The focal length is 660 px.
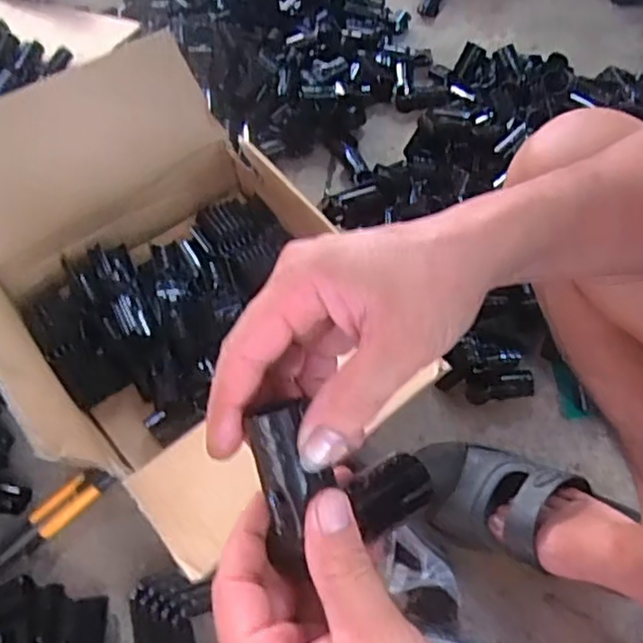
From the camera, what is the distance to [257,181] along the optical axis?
2.943ft

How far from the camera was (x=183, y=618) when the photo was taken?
71.2 centimetres

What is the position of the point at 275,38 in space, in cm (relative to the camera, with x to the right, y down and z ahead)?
(-6.2, -46.0, 109.5)

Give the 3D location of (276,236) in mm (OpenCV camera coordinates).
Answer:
(-48, -114, 897)

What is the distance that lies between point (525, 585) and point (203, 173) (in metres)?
0.626

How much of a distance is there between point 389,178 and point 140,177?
12.56 inches

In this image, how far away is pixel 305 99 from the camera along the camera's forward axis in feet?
3.350

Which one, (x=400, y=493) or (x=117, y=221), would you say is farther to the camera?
(x=117, y=221)

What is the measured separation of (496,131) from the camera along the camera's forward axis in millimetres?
810

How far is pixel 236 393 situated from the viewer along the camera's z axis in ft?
0.987

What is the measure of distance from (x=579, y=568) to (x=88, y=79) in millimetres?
735

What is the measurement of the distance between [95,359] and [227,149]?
303 mm

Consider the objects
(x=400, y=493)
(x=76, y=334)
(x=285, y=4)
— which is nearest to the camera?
(x=400, y=493)

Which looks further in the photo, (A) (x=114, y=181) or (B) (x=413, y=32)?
(B) (x=413, y=32)

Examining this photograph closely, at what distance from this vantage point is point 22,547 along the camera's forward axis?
0.800m

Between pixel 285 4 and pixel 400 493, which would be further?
pixel 285 4

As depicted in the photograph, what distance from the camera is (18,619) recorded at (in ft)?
2.433

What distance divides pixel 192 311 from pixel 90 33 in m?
0.609

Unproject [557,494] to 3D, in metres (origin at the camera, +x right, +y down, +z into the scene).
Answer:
(0.256, 0.184, 0.675)

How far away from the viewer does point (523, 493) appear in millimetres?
658

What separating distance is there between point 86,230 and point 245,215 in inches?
7.21

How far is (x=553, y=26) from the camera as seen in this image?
3.686 ft

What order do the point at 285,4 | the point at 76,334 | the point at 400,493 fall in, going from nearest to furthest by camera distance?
the point at 400,493, the point at 76,334, the point at 285,4
